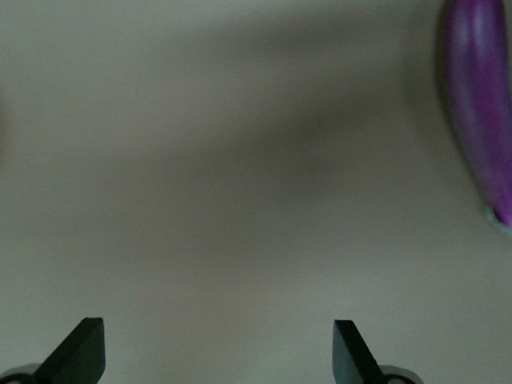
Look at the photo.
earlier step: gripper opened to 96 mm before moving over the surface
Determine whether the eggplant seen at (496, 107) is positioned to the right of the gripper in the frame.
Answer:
yes
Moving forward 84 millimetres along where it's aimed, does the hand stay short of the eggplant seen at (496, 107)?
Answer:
yes
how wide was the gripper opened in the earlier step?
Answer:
it was opened to 96 mm.
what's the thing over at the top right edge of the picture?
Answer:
a purple eggplant
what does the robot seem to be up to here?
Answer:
probably reaching to pick something up
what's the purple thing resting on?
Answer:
the purple eggplant is lying on a plain pale grey surface.
